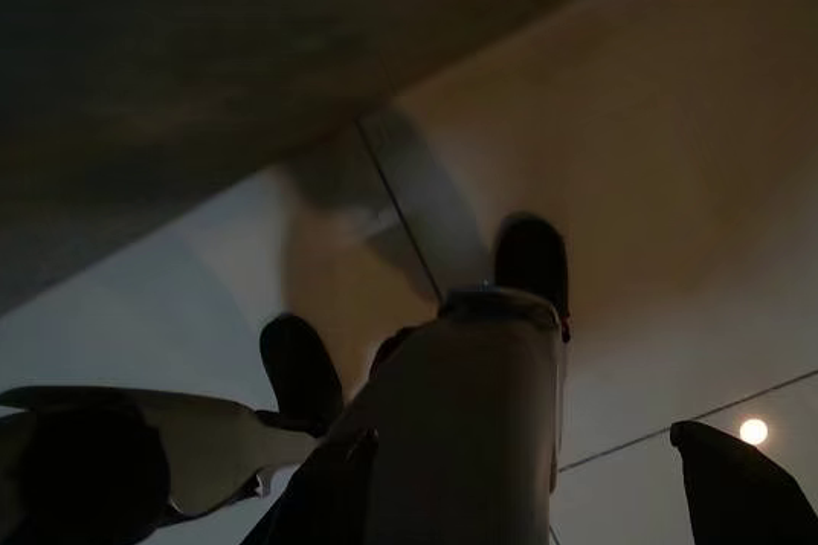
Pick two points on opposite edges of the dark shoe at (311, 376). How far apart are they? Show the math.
True size ≈ 6.8 cm
Edges: (267, 376), (338, 376)
Apparent size = 338 - 267 = 71 px
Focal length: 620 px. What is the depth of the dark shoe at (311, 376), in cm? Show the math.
Depth = focal length * true size / apparent size = 620 * 6.8 / 71 = 59.4 cm
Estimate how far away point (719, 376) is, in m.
0.588
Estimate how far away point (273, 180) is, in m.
0.586
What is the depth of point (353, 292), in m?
0.598
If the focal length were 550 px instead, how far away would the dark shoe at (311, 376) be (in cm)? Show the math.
Depth = focal length * true size / apparent size = 550 * 6.8 / 71 = 52.7 cm
